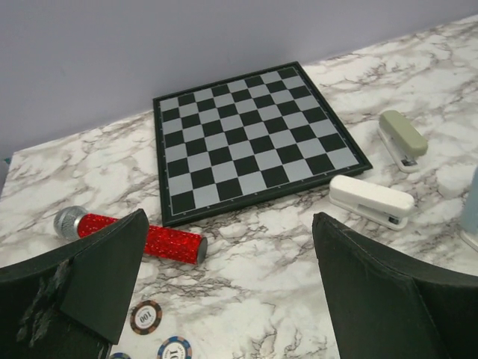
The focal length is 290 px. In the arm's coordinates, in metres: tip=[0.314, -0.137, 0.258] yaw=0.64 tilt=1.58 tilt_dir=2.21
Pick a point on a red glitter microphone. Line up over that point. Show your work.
Red glitter microphone: pixel (73, 224)
Spot straight below the gripper: (262, 334)
Error right in the picture ≈ -0.258 m
Error up in the picture ≈ 0.139 m
Picture right, in the arm's axes = (cos(yaw), sin(yaw)) = (cos(0.64), sin(0.64)) = (0.802, 0.597)
Picture up, in the arm's axes = (-sin(yaw), cos(yaw)) = (-0.597, 0.802)
Move = error right × picture right + error up × picture up = -0.258 × (0.802, 0.597) + 0.139 × (-0.597, 0.802) = (-0.290, -0.043) m
Target = tip + move = (0.314, -0.137) + (-0.290, -0.043) = (0.024, -0.180) m
Distance to move = √((-0.290)² + (-0.043)²) = 0.293 m
Lined up before moving (within 0.02 m)? 0.293 ≥ 0.02, so no
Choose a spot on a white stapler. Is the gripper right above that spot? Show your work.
White stapler: pixel (382, 205)
Spot straight below the gripper: (262, 334)
Error right in the picture ≈ 0.159 m
Error up in the picture ≈ 0.131 m
Picture right, in the arm's axes = (cos(yaw), sin(yaw)) = (cos(0.64), sin(0.64)) = (0.802, 0.597)
Picture up, in the arm's axes = (-sin(yaw), cos(yaw)) = (-0.597, 0.802)
Move = error right × picture right + error up × picture up = 0.159 × (0.802, 0.597) + 0.131 × (-0.597, 0.802) = (0.049, 0.200) m
Target = tip + move = (0.314, -0.137) + (0.049, 0.200) = (0.363, 0.063) m
Distance to move = √(0.049² + 0.200²) = 0.206 m
Lined up (within 0.02 m)? 0.206 ≥ 0.02, so no
